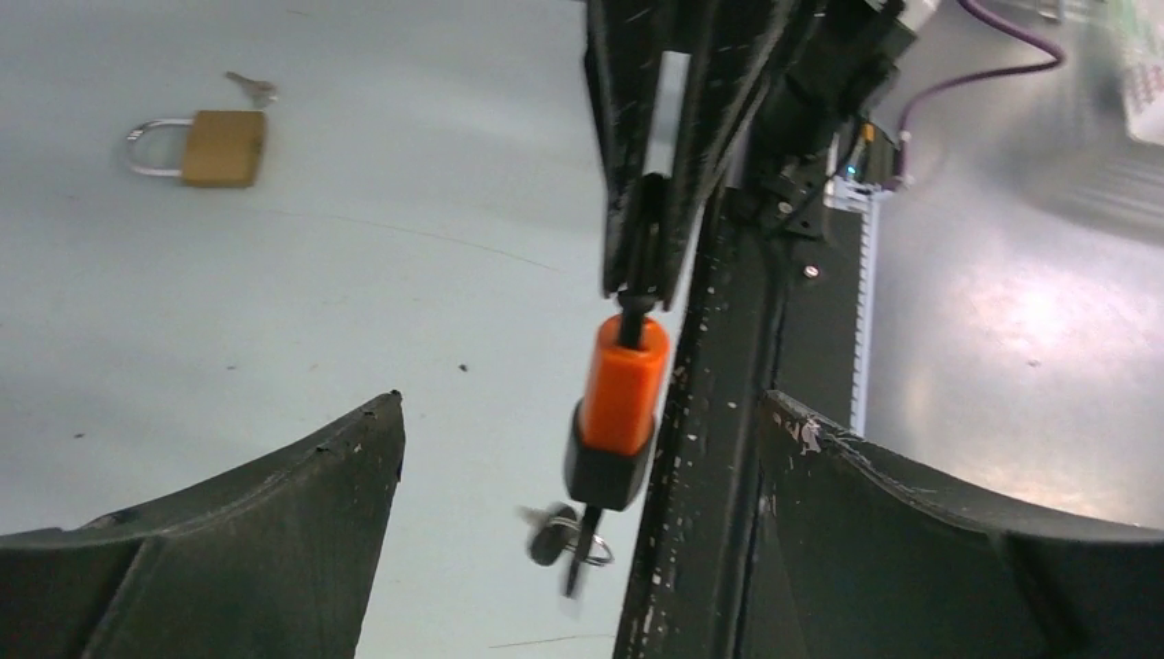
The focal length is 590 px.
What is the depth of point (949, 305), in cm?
46.7
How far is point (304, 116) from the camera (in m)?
0.483
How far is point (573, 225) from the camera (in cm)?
46.7
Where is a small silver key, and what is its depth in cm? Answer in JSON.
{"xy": [260, 89], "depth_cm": 48.8}
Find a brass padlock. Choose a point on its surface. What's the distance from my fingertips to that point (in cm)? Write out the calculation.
Where the fingertips would meet: pixel (580, 406), depth ≈ 14.9 cm
Brass padlock: pixel (228, 131), depth ≈ 45.4 cm
Forward = object depth - fingertip depth = 45.4 - 14.9 = 30.5 cm
Right of the fingertips ≈ -27.6 cm
Down from the fingertips ≈ -17.4 cm
Distance = √(forward² + right² + down²) = √(30.5² + (-27.6)² + (-17.4)²) = 44.7 cm
